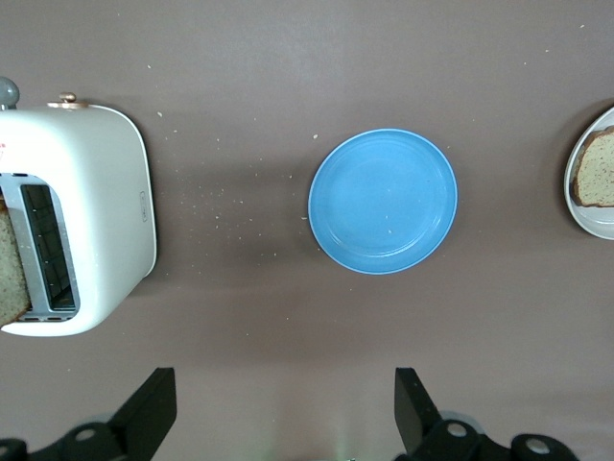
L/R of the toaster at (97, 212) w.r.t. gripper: Left
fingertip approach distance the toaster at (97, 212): 19.4 centimetres
